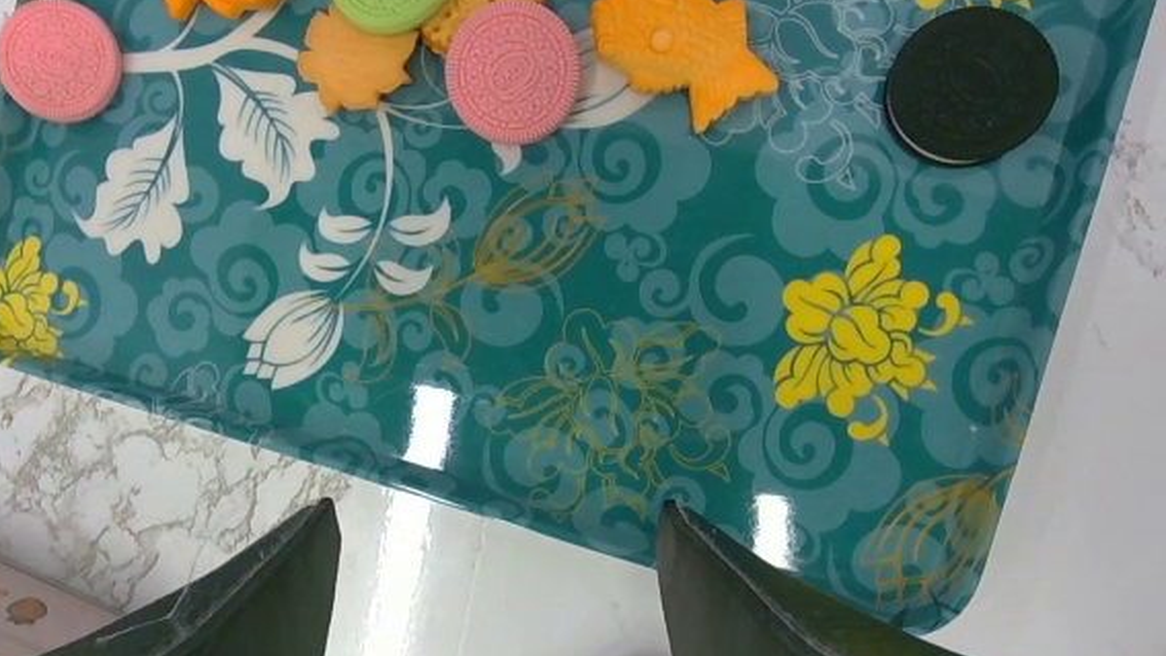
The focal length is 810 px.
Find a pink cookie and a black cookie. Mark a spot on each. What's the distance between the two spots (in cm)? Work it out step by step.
Pink cookie: pixel (515, 62), depth ≈ 25.9 cm
Black cookie: pixel (975, 75), depth ≈ 23.6 cm
Difference across the image ≈ 13.7 cm
Depth difference = 25.9 - 23.6 = 2.3 cm
Total distance = sqrt(difference across the image^2 + depth difference^2) = sqrt(13.7^2 + 2.3^2) = 13.9 cm
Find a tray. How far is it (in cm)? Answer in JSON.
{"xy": [556, 336], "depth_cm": 27.3}
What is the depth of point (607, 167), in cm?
26.9
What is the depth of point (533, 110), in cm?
26.3
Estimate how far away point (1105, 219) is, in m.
0.24
